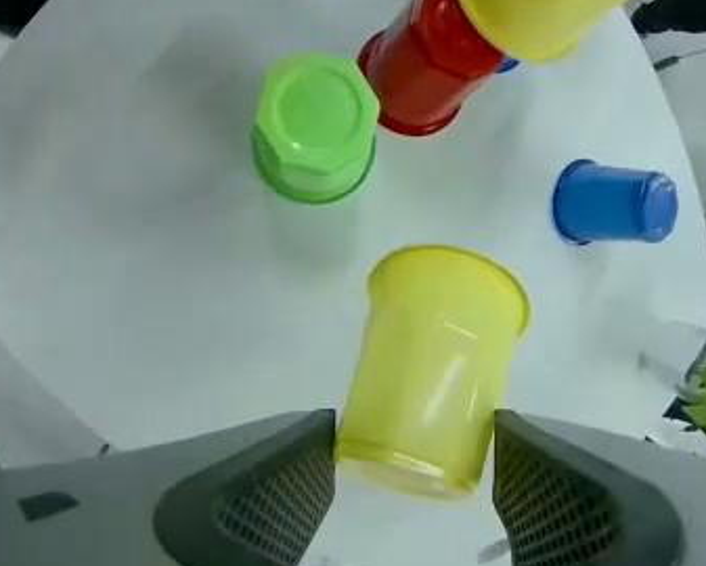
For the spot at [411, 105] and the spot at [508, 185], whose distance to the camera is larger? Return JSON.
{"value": "spot at [508, 185]"}

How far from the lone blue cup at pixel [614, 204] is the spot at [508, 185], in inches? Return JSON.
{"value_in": 3.1}

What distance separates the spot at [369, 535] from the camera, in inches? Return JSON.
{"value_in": 11.4}

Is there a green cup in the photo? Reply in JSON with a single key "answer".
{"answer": "yes"}

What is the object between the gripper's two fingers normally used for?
It is a cup, normally used for holding drinks.

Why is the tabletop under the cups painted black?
The tabletop isn't black; it is white.

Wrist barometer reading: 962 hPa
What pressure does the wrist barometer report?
962 hPa

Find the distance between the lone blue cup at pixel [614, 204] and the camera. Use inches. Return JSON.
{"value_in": 6.5}

